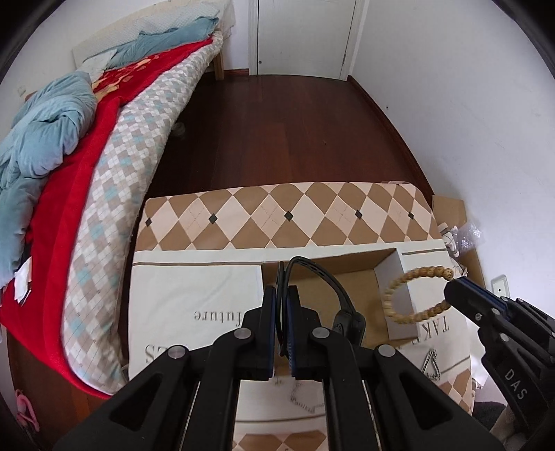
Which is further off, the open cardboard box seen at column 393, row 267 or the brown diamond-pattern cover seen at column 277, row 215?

the brown diamond-pattern cover

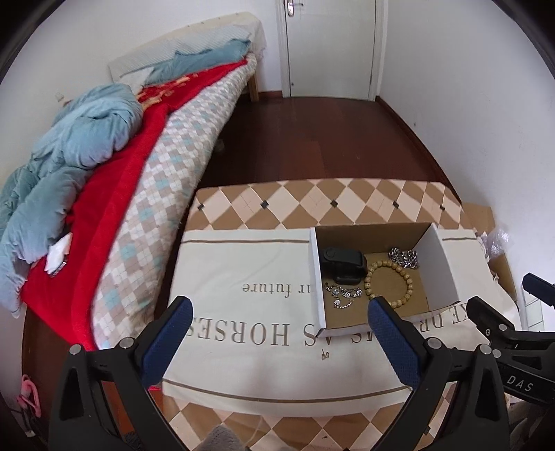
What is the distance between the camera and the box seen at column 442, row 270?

approximately 21.8cm

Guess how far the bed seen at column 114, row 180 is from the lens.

approximately 38.4cm

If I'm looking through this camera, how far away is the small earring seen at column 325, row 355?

approximately 22.9cm

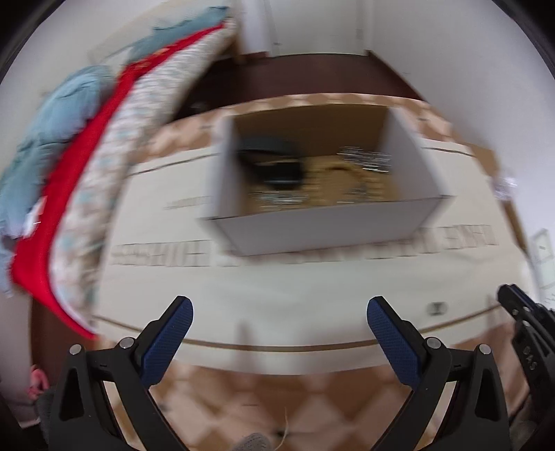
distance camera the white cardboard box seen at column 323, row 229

approximately 15.7cm

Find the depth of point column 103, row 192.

approximately 29.5cm

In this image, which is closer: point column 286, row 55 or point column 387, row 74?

point column 387, row 74

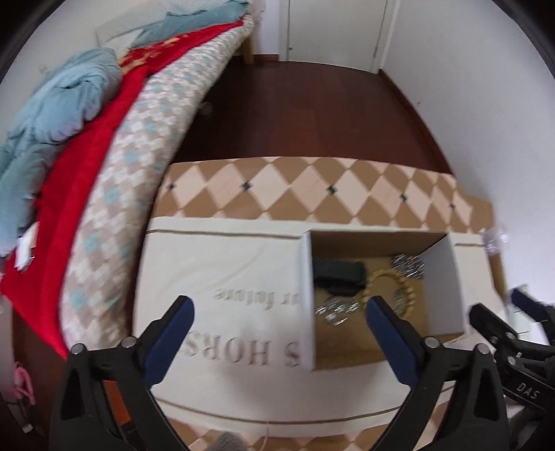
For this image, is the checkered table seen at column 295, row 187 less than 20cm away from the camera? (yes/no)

no

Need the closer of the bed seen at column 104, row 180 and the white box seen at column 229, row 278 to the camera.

the white box

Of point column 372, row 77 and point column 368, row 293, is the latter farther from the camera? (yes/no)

no

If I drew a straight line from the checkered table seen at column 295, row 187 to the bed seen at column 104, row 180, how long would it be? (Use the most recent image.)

approximately 34.2cm

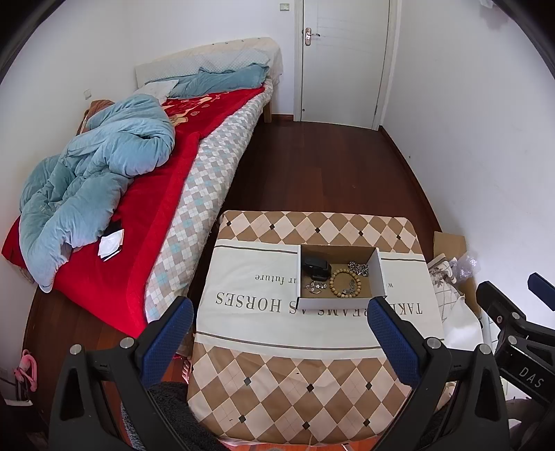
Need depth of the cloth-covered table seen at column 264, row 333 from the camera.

approximately 40.2cm

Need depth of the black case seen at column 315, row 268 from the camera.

approximately 45.0cm

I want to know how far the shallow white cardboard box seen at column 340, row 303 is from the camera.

approximately 39.3cm

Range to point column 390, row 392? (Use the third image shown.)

approximately 12.7cm

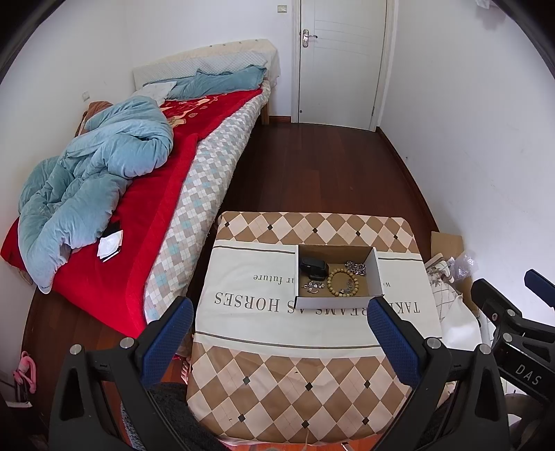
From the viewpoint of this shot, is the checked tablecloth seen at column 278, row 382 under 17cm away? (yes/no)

no

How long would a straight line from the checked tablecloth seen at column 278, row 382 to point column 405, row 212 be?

approximately 132.8cm

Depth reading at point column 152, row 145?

approximately 59.9cm

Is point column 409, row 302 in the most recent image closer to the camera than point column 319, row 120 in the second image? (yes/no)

yes

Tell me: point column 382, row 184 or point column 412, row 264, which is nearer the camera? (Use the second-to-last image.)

point column 412, row 264

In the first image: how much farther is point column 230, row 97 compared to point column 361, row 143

approximately 18.5cm

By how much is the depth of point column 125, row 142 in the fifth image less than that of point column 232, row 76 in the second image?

33.7cm

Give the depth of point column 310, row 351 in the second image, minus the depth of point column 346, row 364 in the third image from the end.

8.9cm

